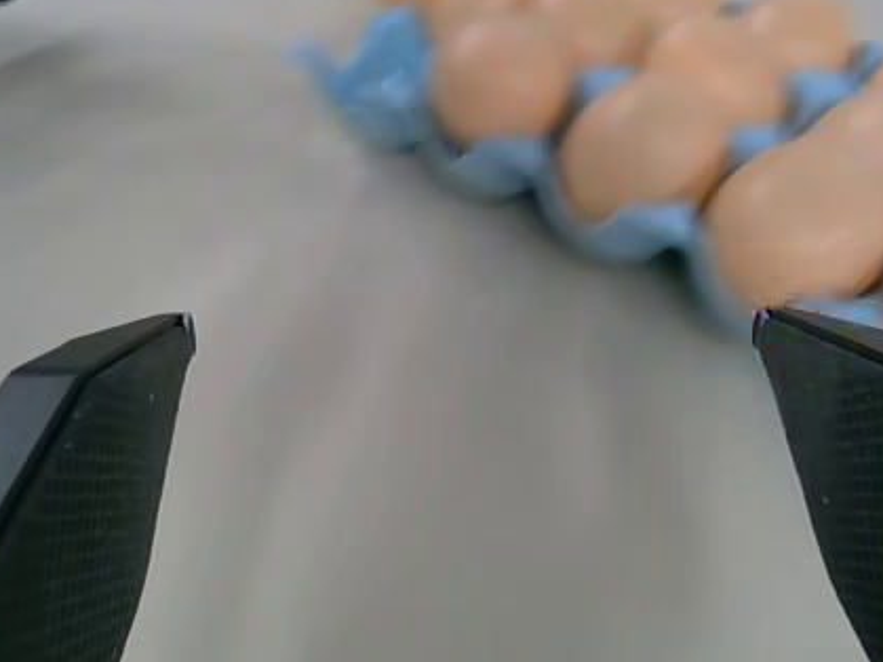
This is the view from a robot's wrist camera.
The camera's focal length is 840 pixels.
[request] width of the egg @ (498,70)? A rough figure will do.
[reply] 40 millimetres
[request] Report the depth value at the egg @ (498,70). A rough figure will do.
[reply] 236 millimetres
